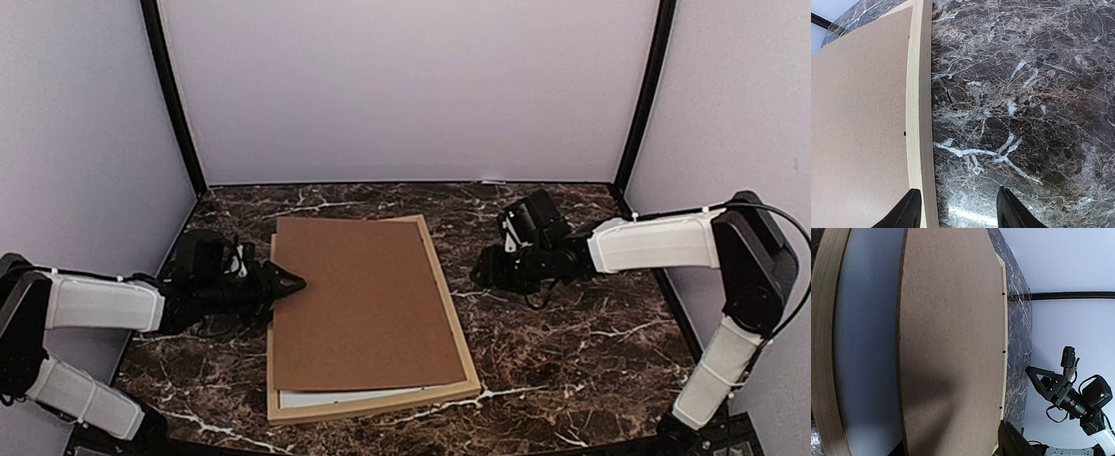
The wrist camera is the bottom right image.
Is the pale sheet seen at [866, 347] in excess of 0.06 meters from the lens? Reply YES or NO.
YES
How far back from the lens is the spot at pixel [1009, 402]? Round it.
0.47 meters
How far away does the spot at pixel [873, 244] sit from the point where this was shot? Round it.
0.12 meters
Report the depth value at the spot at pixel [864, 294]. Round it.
0.12 meters
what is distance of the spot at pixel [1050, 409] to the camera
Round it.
0.72 meters
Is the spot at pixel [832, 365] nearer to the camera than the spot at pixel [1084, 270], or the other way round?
the spot at pixel [832, 365]
